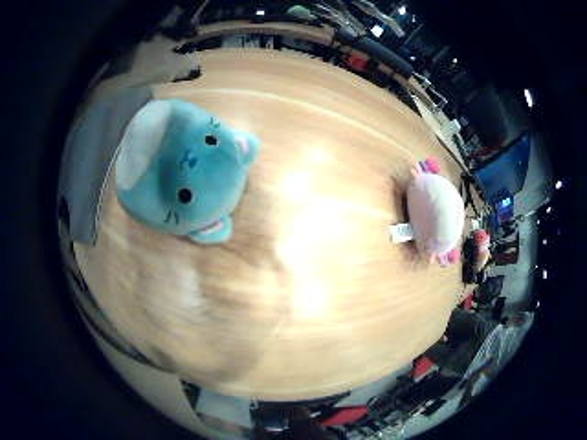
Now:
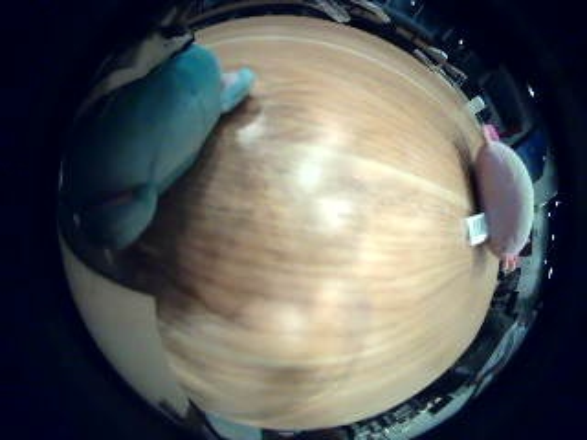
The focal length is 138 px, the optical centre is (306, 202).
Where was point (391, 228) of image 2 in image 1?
[326, 226]
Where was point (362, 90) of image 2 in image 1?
[323, 153]
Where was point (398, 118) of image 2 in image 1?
[342, 169]
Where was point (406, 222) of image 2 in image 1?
[335, 224]
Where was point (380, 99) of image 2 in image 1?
[333, 158]
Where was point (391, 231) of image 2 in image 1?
[326, 227]
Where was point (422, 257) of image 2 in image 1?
[346, 242]
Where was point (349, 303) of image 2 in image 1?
[306, 256]
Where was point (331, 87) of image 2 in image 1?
[305, 154]
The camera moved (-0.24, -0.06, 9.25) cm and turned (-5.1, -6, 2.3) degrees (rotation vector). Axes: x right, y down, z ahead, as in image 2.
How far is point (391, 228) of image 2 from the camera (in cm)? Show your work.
Match in image 1: (326, 226)
Lens distortion: too large to triangulate
Depth ≈ 6.1 cm
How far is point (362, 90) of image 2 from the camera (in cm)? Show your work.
Match in image 1: (323, 153)
Lens distortion: too large to triangulate
Depth ≈ 7.9 cm
